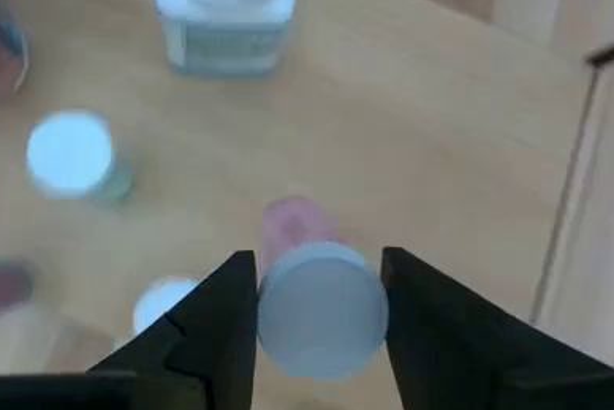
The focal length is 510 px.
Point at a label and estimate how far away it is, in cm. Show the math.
Position in the image: (216, 51)
Opposite edges: (167, 46), (279, 52)
Size in the image = √((279 - 167)² + (52 - 46)²) = 112 px
Actual size ≈ 4.4 cm
Distance = focal length × actual size / size in the image = 510 × 4.4 / 112 = 20.0 cm
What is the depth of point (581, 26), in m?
0.309
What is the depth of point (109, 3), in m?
0.230
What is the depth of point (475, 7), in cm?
30.3
